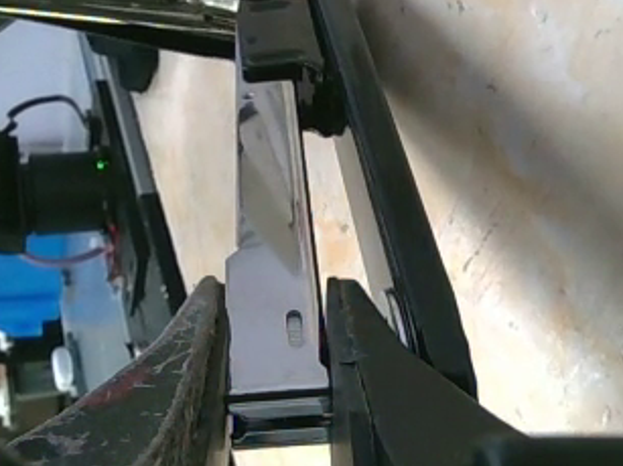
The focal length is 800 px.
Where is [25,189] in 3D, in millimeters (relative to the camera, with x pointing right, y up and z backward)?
(-205, 32, -569)

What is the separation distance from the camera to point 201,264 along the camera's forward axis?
1.378 ft

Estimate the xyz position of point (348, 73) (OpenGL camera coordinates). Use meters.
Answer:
(0.009, 0.037, -0.185)

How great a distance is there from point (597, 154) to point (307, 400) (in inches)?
2.70

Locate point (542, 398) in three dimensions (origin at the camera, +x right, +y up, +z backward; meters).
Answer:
(0.048, -0.034, -0.166)

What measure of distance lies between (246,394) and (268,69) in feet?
0.31

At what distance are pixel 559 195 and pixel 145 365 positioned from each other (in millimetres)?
91

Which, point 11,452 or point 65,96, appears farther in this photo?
point 65,96

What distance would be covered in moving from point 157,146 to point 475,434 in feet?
1.44

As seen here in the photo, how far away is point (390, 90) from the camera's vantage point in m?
0.21

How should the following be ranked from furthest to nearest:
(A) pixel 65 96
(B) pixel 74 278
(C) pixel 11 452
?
(B) pixel 74 278, (A) pixel 65 96, (C) pixel 11 452

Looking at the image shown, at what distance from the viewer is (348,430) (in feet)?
0.33

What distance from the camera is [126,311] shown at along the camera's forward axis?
603 mm

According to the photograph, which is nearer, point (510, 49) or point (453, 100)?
point (510, 49)

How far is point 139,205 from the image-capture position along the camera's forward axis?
0.52 meters

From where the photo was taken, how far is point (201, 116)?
39.4cm

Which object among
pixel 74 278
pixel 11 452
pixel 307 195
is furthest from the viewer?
pixel 74 278

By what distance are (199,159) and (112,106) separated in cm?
23.5

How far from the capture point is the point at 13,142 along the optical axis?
581mm

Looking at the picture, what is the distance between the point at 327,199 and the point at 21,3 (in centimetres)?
11.9

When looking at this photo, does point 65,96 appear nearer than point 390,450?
No

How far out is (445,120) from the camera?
0.621 ft

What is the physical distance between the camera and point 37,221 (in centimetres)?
57.4
